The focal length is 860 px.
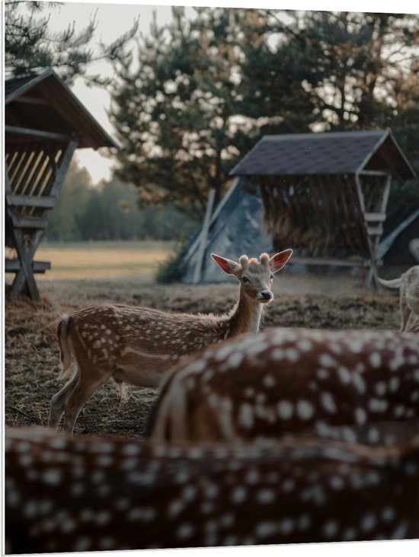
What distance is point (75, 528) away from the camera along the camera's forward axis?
186cm

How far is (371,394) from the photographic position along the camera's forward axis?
260 cm

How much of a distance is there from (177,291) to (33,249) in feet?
2.65

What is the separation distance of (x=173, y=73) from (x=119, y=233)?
91 cm

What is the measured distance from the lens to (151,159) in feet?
15.1

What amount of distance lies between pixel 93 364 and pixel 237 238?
3.80ft

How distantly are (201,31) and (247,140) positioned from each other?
635mm

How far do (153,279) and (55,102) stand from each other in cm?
104

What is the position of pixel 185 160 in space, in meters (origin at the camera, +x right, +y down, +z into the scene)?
(-0.13, -0.64, 4.65)

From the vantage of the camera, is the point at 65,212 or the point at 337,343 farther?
the point at 65,212

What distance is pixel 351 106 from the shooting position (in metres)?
4.79

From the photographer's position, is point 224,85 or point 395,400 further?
point 224,85

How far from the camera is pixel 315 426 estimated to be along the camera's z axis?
254 centimetres

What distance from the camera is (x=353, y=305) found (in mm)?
4797

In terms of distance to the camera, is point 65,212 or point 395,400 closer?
point 395,400

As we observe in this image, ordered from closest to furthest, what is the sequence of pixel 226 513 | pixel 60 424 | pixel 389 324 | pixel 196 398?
pixel 226 513, pixel 196 398, pixel 60 424, pixel 389 324

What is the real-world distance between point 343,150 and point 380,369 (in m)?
2.38

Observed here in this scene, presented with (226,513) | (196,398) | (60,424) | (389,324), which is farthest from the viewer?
(389,324)

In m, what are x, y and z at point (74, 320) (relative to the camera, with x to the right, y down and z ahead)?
(-0.65, 0.20, 4.13)

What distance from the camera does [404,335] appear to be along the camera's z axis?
2846 millimetres

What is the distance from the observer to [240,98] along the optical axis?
4.69 metres

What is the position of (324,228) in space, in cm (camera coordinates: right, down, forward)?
(65, -28, 486)

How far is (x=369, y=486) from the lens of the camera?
6.31 ft
